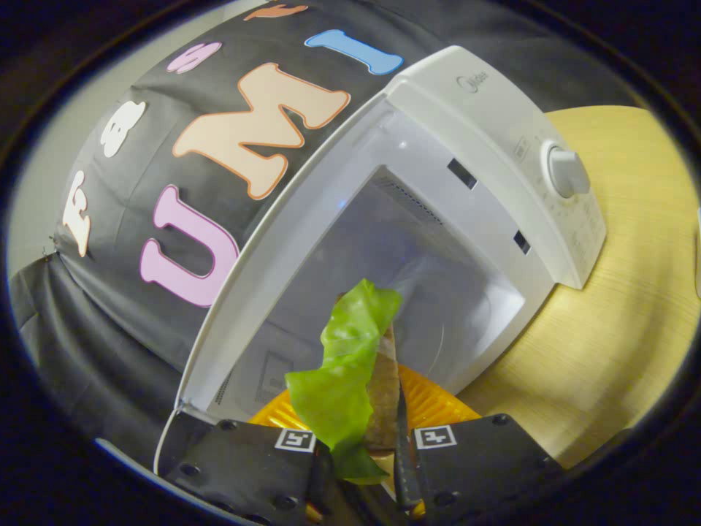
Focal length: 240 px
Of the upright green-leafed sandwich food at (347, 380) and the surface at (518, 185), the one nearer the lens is the upright green-leafed sandwich food at (347, 380).
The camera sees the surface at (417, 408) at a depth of 8 cm.
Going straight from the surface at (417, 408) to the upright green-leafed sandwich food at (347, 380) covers 4 cm.
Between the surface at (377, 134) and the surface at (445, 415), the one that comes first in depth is the surface at (445, 415).
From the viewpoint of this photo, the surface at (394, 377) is 10 cm away.
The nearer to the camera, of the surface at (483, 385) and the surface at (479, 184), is the surface at (479, 184).
